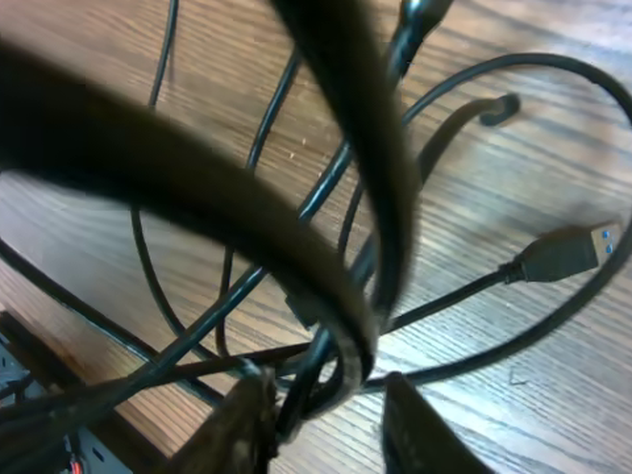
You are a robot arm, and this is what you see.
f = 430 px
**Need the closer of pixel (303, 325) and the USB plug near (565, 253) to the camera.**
the USB plug near (565, 253)

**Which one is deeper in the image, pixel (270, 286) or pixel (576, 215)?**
pixel (270, 286)

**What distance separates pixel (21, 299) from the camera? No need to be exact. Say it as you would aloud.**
four hundred thirty-nine millimetres

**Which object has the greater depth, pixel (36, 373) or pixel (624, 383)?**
pixel (36, 373)

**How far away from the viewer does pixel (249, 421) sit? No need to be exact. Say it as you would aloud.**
seventy millimetres

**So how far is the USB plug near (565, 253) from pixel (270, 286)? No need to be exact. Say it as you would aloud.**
one hundred sixty millimetres

